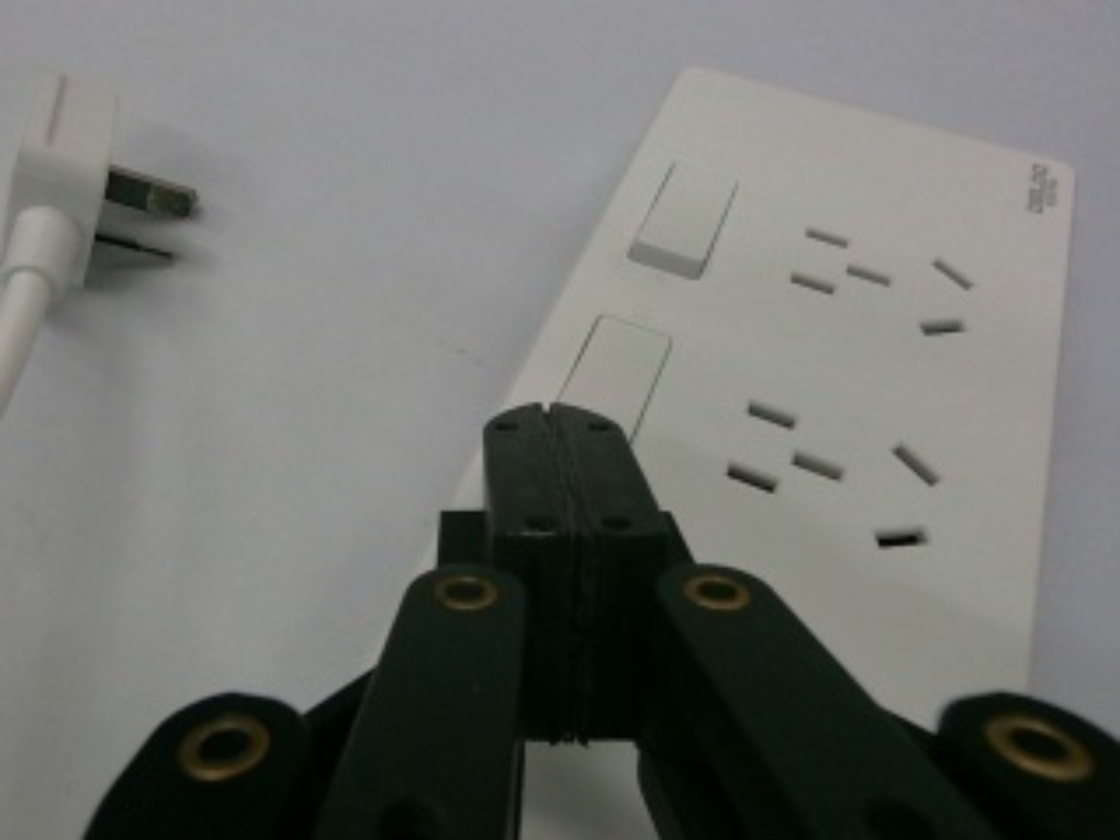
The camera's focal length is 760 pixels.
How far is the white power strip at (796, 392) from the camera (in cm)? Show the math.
Physical size ≈ 8.3 cm
Endpoints: (548, 328), (1046, 457)
Size in pixels = √((1046 − 548)² + (457 − 328)²) = 514 px
Distance from the camera = focal length × physical size ÷ size in pixels = 760 × 8.3 ÷ 514 = 12.3 cm
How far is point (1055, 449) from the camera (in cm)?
14.9
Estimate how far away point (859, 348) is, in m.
0.13
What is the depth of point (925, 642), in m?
0.11
